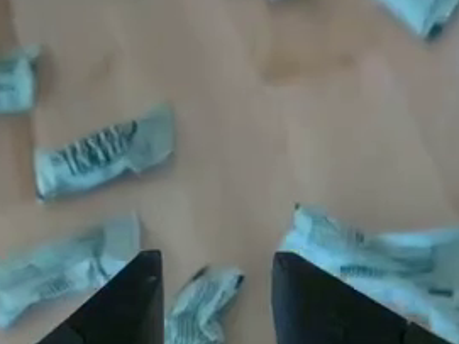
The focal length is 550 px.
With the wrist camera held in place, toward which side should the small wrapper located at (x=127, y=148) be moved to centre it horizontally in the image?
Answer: Right.
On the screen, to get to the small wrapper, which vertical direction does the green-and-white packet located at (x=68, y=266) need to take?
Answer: Up.
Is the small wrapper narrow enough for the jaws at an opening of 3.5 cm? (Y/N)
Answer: Y.
